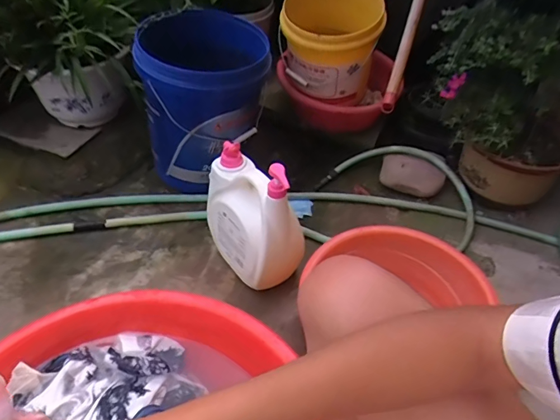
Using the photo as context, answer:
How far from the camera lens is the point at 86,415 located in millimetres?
633

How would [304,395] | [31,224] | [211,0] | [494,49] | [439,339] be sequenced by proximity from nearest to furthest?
[304,395]
[439,339]
[494,49]
[31,224]
[211,0]

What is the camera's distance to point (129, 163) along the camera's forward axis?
118.6cm

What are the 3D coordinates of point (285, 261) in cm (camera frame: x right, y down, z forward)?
(1.1, 10.8, 89.3)

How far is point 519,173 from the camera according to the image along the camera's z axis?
96.9 cm

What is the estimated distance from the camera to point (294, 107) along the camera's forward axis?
1.275 meters

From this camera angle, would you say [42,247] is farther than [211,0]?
No

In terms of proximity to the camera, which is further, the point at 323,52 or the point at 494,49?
the point at 323,52

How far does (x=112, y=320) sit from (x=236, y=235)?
11.45 inches

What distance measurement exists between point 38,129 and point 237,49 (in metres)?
0.661

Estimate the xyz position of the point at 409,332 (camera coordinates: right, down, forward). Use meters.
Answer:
(0.092, 0.087, 0.303)

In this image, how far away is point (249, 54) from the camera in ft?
3.397

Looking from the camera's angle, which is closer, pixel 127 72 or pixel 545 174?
pixel 545 174

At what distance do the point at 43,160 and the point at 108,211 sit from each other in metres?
0.256

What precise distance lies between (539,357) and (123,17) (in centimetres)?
114.9

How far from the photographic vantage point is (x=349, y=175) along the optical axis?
1.167 metres

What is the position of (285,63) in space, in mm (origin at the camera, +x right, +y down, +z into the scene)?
(17, -427, 1248)

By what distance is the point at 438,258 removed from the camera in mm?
875

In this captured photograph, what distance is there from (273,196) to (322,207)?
1.186 feet

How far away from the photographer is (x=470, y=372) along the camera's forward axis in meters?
0.308

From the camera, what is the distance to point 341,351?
0.293 metres

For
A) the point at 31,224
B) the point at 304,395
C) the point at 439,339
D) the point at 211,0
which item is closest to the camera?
the point at 304,395

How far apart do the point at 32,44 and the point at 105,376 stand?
79.7 centimetres
